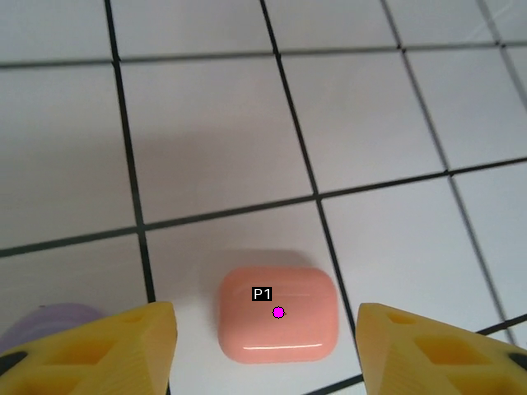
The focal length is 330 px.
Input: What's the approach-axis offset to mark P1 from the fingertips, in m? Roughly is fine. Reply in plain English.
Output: Roughly 0.04 m.
